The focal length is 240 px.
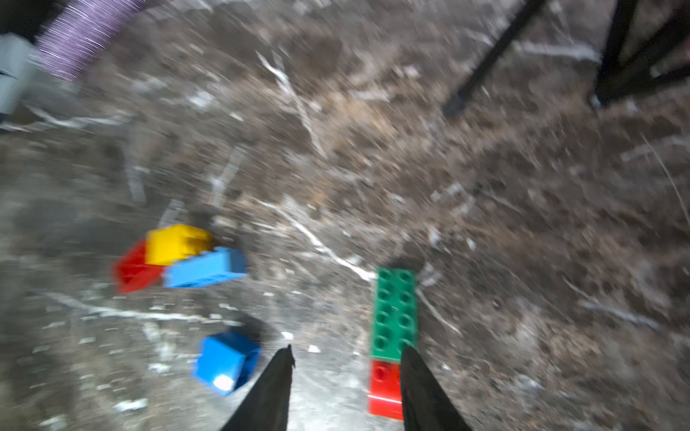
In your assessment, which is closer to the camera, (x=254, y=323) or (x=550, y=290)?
(x=550, y=290)

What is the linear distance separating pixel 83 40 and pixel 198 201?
0.332m

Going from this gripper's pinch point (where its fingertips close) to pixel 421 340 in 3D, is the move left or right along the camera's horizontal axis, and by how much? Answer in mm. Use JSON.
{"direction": "right", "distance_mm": 66}

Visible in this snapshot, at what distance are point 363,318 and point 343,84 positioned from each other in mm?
232

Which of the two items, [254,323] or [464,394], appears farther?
[254,323]

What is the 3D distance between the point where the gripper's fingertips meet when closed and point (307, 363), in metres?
0.144

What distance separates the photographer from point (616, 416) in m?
0.167

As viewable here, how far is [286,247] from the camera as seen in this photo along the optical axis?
9.69 inches

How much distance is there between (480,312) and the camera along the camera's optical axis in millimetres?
198

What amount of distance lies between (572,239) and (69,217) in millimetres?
562

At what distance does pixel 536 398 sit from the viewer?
0.179 metres

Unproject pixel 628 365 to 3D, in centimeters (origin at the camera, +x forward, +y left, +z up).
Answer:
(17.2, -20.4, -9.5)

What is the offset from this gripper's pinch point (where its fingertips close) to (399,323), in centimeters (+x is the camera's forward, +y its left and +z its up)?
(8.0, -4.1, -1.9)

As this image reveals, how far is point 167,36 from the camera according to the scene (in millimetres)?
356

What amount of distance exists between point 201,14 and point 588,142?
490 millimetres

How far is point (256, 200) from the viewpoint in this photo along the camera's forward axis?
0.265 metres

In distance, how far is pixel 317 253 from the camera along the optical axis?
238mm

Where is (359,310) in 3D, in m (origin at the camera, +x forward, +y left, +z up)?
(0.218, -0.017, -0.075)

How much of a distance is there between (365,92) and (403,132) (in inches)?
2.46

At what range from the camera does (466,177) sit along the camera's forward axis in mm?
223

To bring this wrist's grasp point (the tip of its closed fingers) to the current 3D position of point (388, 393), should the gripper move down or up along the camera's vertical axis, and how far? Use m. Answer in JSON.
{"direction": "down", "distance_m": 0.064}

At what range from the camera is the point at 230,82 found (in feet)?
1.017

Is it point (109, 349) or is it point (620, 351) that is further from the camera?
point (109, 349)

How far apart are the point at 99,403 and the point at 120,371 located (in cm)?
3.6

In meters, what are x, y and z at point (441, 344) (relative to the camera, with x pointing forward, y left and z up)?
(0.199, -0.082, -0.094)
